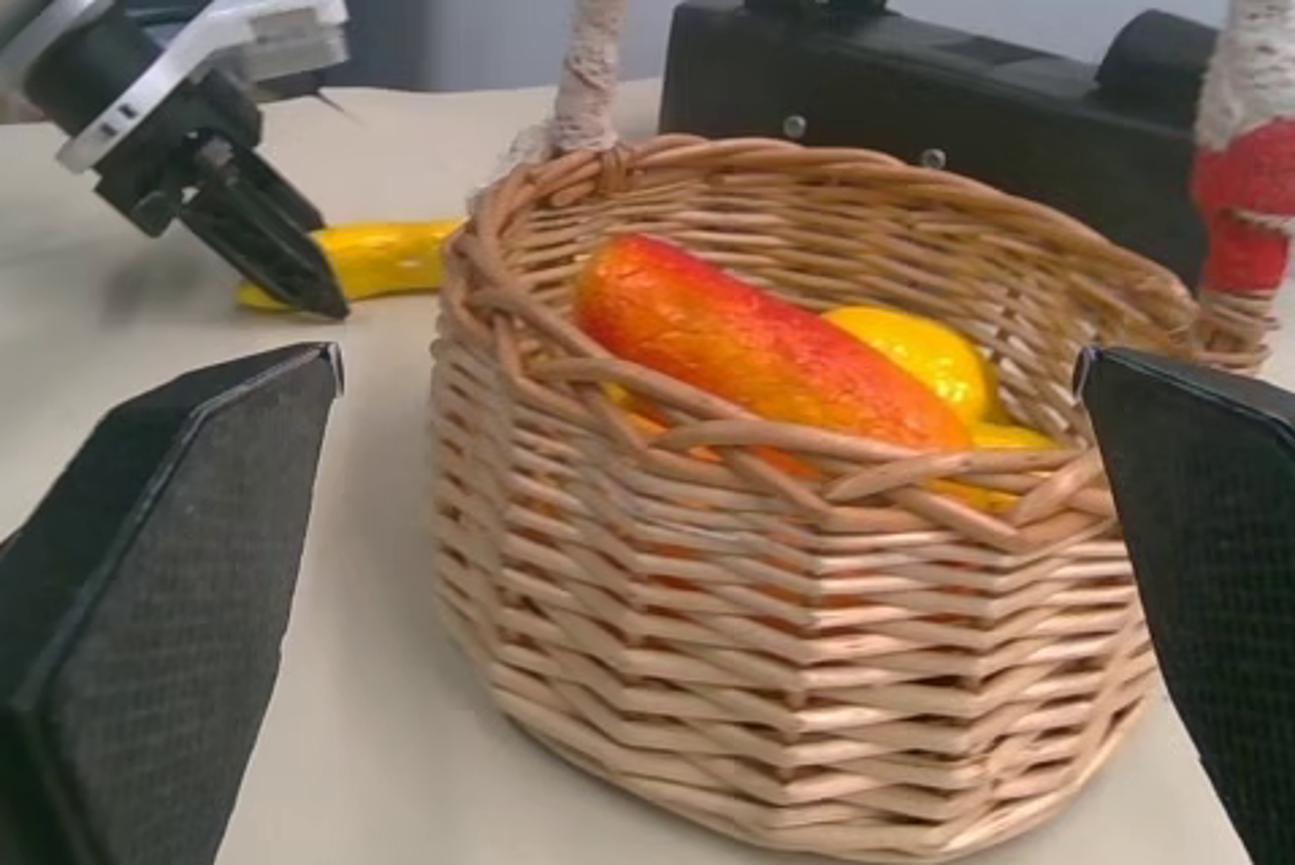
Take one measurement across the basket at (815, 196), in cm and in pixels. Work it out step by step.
Actual size ≈ 19.5 cm
Opposite edges: (555, 107), (1262, 350)
Size in pixels = sqrt((1262 - 555)^2 + (350 - 107)^2) = 748 px
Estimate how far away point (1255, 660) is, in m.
0.07
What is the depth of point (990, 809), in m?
0.22
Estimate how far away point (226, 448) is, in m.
0.07
